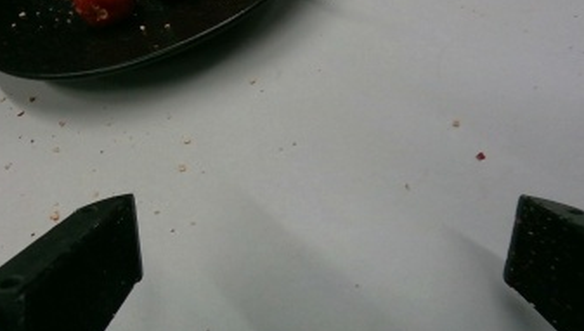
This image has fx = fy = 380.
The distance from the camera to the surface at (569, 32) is 15 cm.
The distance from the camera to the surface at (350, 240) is 12 cm.
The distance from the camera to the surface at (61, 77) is 16 cm.
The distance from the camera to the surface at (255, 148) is 14 cm.
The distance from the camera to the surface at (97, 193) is 15 cm.
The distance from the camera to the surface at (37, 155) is 17 cm.
